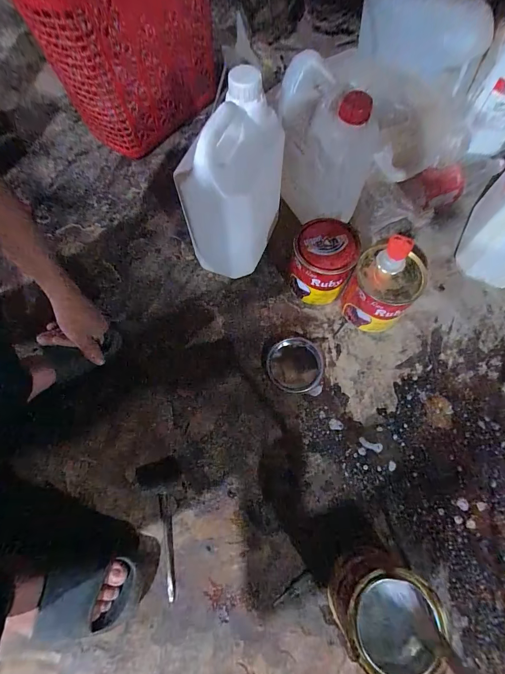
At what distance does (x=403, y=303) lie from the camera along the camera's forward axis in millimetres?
528

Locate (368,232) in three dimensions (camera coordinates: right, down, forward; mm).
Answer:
(235, -211, 664)

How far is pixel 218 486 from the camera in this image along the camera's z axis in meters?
0.529

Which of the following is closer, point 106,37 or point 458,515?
point 458,515

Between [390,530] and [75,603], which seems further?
[390,530]

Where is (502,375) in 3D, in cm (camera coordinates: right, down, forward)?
(44.6, 6.9, 58.8)

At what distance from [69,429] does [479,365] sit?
721mm

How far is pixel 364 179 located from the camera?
63.4 centimetres

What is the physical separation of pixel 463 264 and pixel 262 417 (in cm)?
48.1

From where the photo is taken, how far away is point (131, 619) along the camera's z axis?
46.8cm

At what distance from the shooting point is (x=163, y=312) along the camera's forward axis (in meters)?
0.659

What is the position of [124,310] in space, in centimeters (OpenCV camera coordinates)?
(-25.7, -5.4, 66.0)

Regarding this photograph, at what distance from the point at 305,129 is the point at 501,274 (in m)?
0.442

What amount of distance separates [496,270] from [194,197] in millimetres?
555

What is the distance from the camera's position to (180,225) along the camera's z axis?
2.340 ft

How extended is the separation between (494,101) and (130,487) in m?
0.994

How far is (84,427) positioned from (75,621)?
257 millimetres

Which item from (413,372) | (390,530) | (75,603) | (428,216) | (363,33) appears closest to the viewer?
(75,603)

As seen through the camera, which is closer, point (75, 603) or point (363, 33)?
point (75, 603)

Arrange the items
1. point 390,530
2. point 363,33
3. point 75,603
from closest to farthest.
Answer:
point 75,603 → point 390,530 → point 363,33

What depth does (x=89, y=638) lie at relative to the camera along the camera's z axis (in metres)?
0.462

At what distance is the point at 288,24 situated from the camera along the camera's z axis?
3.341 feet

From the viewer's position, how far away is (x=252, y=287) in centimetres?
66.2
